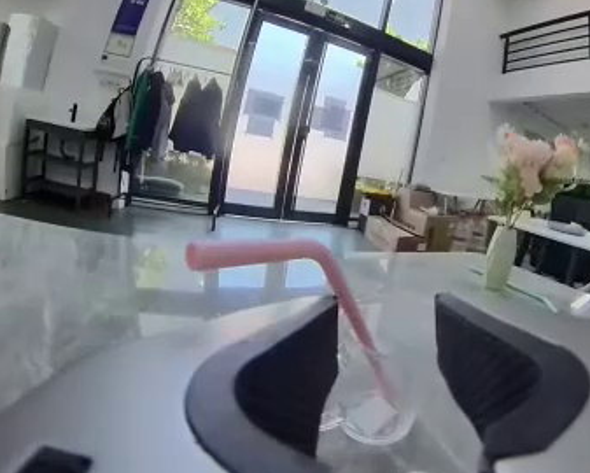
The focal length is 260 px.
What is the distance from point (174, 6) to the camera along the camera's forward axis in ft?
6.64

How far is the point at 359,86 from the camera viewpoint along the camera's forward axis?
102.32 inches

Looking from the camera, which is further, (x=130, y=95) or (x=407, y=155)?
(x=407, y=155)

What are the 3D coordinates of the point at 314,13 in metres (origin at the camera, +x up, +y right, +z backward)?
(2.395, 0.076, -2.243)

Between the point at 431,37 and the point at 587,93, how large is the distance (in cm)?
213.9

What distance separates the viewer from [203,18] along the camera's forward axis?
212.9cm

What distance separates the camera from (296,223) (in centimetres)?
285.5

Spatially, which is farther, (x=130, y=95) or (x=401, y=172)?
(x=401, y=172)

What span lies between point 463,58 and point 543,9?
5.216 ft

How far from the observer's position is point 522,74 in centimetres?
220.6

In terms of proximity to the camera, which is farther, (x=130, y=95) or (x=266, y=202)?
(x=266, y=202)

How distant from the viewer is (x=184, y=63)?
2.26 metres

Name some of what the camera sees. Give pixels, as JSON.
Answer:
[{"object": "cup", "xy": [373, 409]}, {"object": "straw", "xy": [261, 254]}, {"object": "blue sign", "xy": [126, 16]}]

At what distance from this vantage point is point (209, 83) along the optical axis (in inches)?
90.46

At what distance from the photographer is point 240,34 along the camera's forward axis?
225.7 centimetres

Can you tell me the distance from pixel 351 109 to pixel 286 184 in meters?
1.12

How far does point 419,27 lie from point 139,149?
3.50 m

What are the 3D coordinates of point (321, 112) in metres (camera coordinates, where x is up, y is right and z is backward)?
(1.331, 0.244, -2.657)
